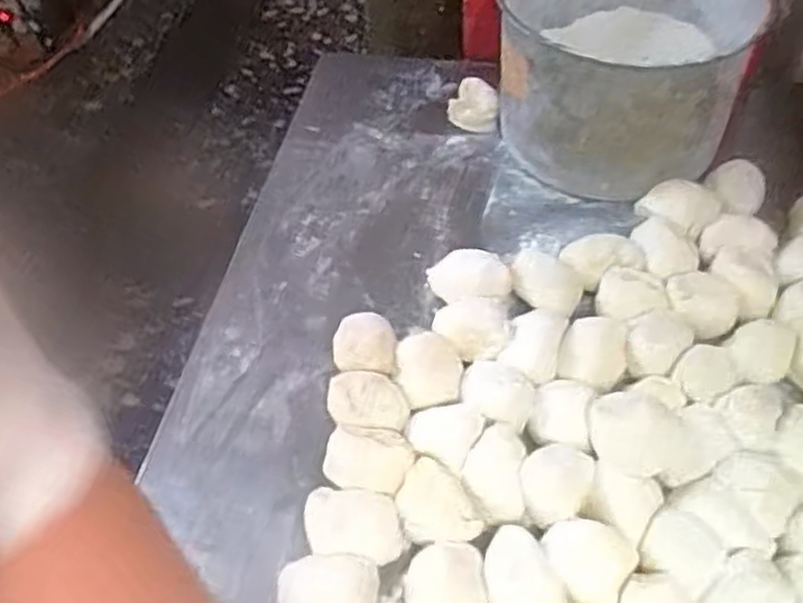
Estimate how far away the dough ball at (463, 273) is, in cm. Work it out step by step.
Endpoints: (426, 279), (511, 273)
Physical span ≈ 6.3 cm
Span in the image = sqrt((511 - 426)^2 + (279 - 273)^2) = 85 px
Focal length ≈ 770 px
Distance = focal length * physical span / span in the image = 770 * 6.3 / 85 = 57.1 cm
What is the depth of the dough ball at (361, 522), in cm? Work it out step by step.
Endpoints: (303, 529), (402, 529)
Physical span ≈ 5.8 cm
Span in the image = 402 - 303 = 99 px
Distance = focal length * physical span / span in the image = 770 * 5.8 / 99 = 45.1 cm
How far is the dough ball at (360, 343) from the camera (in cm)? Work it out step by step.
Endpoints: (332, 343), (397, 343)
Physical span ≈ 4.6 cm
Span in the image = 397 - 332 = 65 px
Distance = focal length * physical span / span in the image = 770 * 4.6 / 65 = 54.5 cm
